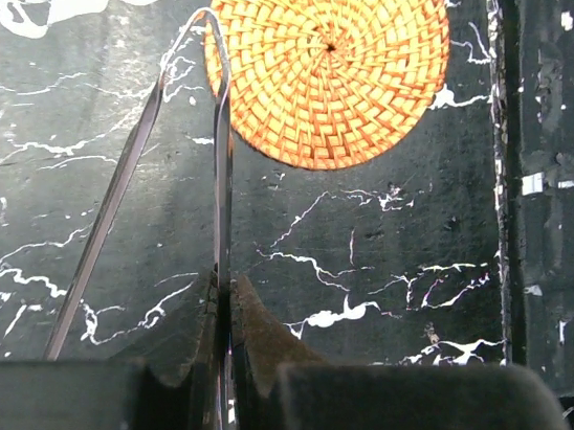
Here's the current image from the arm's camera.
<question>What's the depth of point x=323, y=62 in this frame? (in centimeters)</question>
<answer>20.4 centimeters</answer>
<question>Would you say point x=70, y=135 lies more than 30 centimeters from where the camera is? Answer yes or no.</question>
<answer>no</answer>
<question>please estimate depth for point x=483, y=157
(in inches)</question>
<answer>8.9 inches</answer>
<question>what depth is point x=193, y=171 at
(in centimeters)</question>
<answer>20.5 centimeters</answer>
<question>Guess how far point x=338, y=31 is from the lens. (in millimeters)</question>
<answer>202 millimeters</answer>
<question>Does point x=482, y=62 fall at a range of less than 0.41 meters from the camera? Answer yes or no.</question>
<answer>yes</answer>
